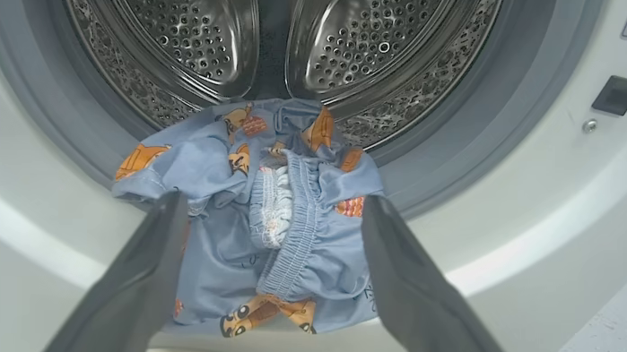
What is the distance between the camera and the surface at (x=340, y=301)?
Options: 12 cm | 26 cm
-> 26 cm
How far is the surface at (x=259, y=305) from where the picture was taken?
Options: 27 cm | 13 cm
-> 27 cm
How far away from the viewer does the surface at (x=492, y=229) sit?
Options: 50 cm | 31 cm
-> 31 cm
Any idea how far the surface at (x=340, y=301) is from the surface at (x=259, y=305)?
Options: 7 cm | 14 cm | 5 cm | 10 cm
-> 5 cm
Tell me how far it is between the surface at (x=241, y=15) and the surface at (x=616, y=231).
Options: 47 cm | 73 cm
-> 47 cm
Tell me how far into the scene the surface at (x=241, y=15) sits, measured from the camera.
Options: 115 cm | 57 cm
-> 57 cm
